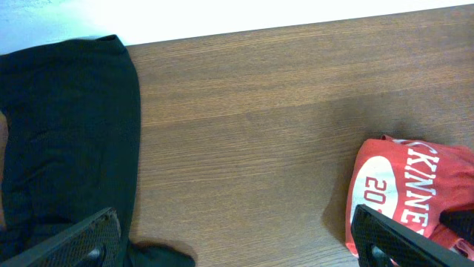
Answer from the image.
How far does the hand need to go straight ahead to be even with the black garment located at [69, 90] in inches? Looks like 12.4 inches.
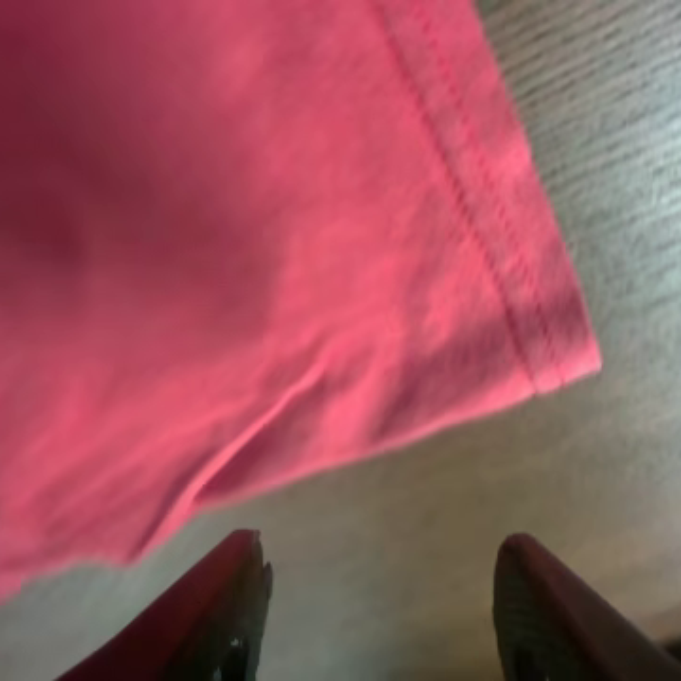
How far does the hand need to go straight ahead to be even with the T-shirt located at [176, 265] in inches? Looks like 1.9 inches.
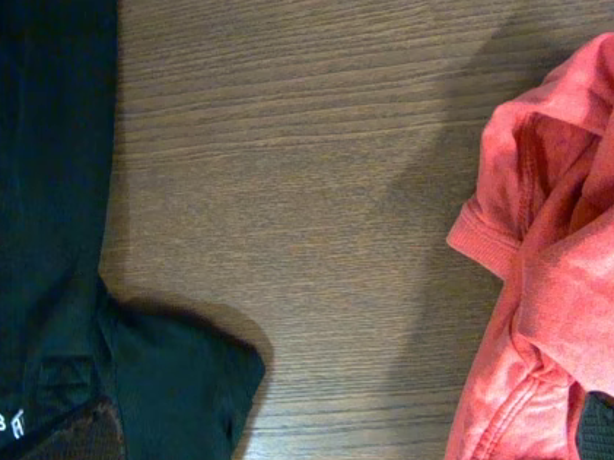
How far does the hand need to go straight ahead to be even with the black garment located at [12, 340] in inches? Looks like 6.5 inches.
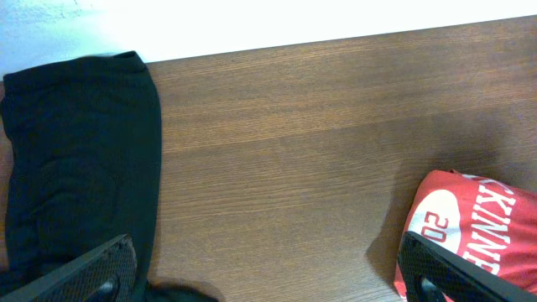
How far does the hand need to go straight ahead to be even with the black garment located at [80, 107] in inches? Looks like 12.5 inches.
